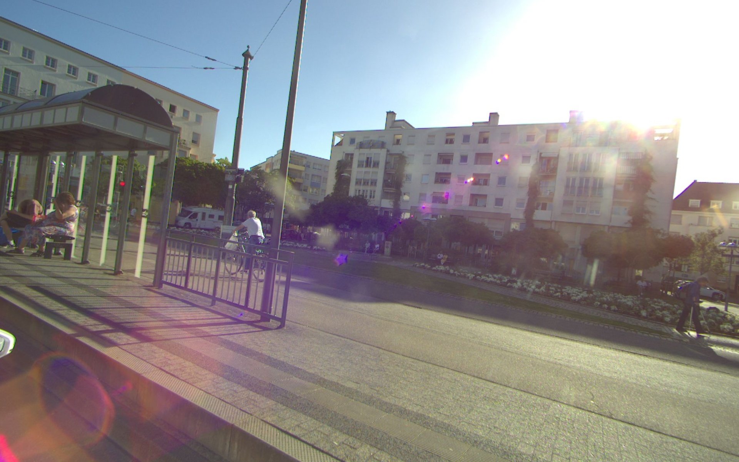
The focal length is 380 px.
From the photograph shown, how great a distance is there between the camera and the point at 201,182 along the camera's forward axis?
4665 cm

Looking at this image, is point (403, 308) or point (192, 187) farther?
point (192, 187)

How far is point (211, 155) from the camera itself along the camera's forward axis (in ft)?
197

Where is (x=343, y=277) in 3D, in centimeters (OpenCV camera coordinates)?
(-99, 123, 1349)

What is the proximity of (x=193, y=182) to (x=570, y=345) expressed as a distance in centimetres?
4720

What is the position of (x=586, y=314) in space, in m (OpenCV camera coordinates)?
(6.56, 2.14, 11.59)

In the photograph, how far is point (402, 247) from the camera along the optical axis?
44.2 m

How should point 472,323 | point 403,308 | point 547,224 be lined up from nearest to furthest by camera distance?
point 472,323 → point 403,308 → point 547,224

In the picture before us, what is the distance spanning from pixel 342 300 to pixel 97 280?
14.9ft

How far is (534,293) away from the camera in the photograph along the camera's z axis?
15.3 m

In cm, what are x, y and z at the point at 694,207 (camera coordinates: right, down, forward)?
(5888, -591, 6921)

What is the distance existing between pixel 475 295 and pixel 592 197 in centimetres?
3994

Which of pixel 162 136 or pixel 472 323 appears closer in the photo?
pixel 162 136

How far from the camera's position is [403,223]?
50.4 meters

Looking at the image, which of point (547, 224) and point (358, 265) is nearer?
point (358, 265)

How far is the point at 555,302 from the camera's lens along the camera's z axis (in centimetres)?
1355

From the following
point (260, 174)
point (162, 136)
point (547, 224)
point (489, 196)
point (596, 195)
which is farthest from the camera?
point (260, 174)

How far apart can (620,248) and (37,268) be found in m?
31.2

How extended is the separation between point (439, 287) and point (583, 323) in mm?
4931

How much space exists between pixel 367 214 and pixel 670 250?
2362 centimetres

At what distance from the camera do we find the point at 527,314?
34.0ft

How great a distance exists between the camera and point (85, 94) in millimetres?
5397

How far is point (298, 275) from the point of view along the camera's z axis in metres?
13.0
